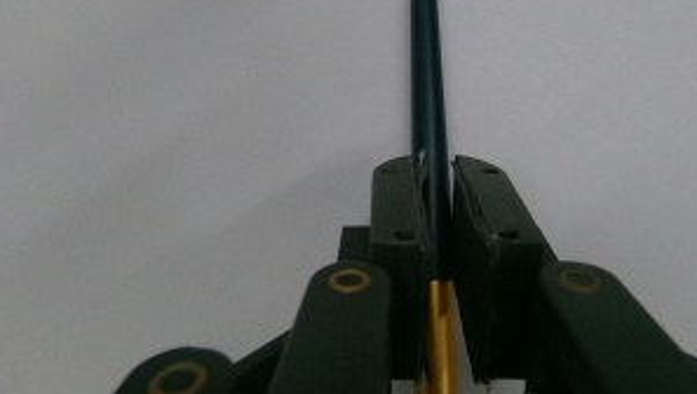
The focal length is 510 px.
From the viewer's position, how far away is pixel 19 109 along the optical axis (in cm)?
12.0

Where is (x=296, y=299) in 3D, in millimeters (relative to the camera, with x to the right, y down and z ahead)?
(-10, 21, 106)

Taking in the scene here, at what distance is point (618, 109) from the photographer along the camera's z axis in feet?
0.37

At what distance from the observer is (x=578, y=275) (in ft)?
0.22

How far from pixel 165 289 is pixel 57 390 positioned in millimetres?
27

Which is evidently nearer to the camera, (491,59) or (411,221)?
(411,221)

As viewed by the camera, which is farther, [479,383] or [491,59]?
[491,59]

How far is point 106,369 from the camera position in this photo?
0.10 metres

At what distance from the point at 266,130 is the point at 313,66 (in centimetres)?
1.9

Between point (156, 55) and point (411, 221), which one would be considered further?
point (156, 55)

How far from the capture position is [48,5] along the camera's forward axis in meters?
0.13

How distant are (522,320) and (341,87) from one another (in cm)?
6.8

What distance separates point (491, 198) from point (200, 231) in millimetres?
62

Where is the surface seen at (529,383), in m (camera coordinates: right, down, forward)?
(0.026, 0.027, 0.073)

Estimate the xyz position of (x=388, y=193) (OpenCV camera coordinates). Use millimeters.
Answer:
(7, -1, 84)

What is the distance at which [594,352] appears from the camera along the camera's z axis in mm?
54

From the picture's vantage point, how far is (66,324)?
0.11 meters

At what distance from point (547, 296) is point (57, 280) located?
0.318 feet

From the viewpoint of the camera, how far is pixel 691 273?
0.336 feet

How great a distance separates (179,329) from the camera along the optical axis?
0.345 feet

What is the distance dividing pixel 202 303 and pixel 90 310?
23mm
